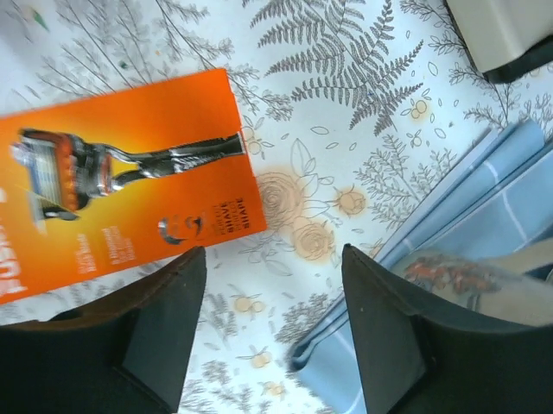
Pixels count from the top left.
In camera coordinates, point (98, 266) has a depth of 0.20 m.
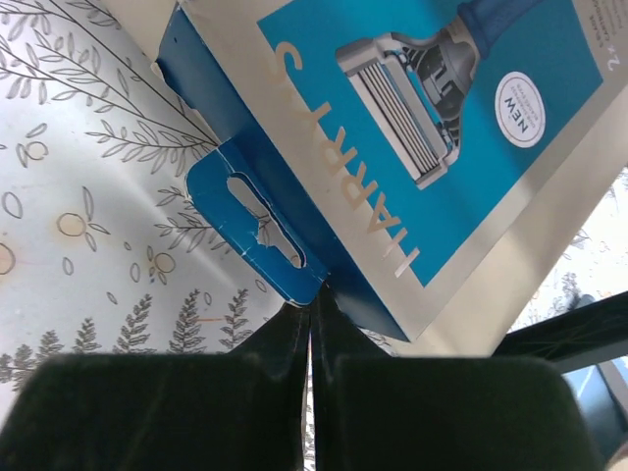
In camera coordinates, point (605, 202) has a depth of 0.29 m.
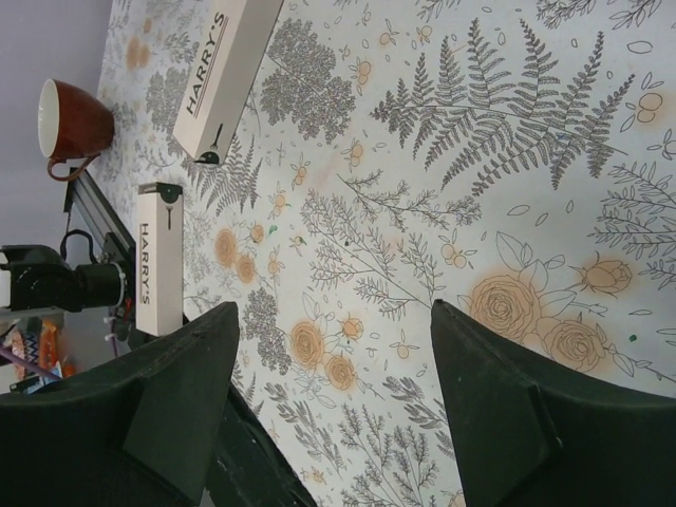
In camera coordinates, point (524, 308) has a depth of 0.23 m.
